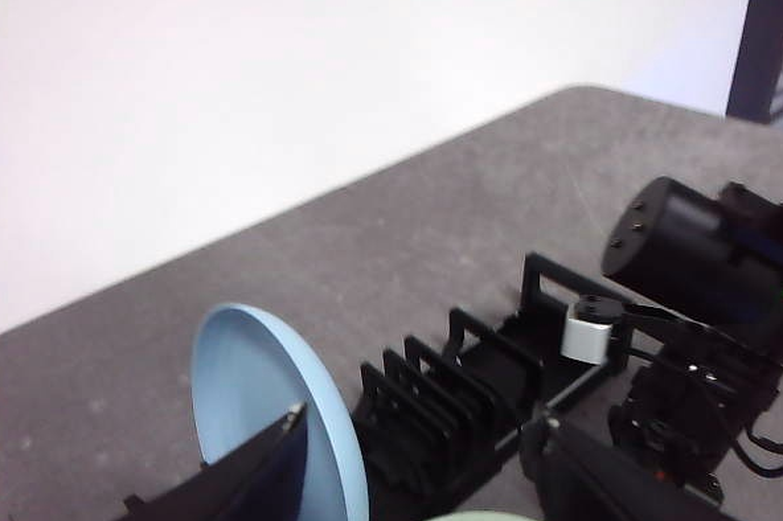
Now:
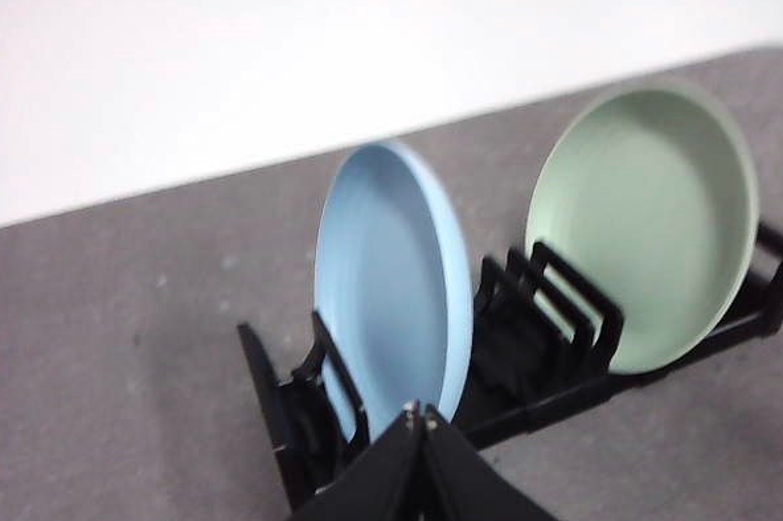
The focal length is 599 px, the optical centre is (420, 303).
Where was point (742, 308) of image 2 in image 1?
hidden
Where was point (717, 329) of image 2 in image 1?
[577, 382]
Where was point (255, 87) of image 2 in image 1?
[92, 210]
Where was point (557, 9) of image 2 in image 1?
[381, 86]
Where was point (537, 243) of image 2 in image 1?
[407, 340]
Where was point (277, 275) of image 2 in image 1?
[153, 409]
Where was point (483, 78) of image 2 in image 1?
[325, 158]
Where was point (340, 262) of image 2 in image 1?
[220, 401]
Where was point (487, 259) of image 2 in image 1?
[365, 366]
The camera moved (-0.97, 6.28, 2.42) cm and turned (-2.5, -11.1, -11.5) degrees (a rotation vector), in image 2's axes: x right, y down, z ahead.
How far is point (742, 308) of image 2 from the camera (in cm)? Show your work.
Same point in image 1: hidden, so can't triangulate
Depth ≈ 48.4 cm
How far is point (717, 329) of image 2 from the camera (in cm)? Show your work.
Same point in image 1: (577, 382)
Lens distortion: small
With the camera's turn undone = (577, 382) rotated by (2.5, 11.1, 11.5) degrees = (689, 404)
Shift in y = 404 - 329 = 75 px
Pixels from centre = 404 - 303 = 101 px
Depth = (focal length * move down - pixels from centre * move ahead) / shift = (599 * 6.28 - 101 * 2.42) / 75 = (3761.72 - 244.42) / 75 = 3517.3 / 75 = 46.9 cm
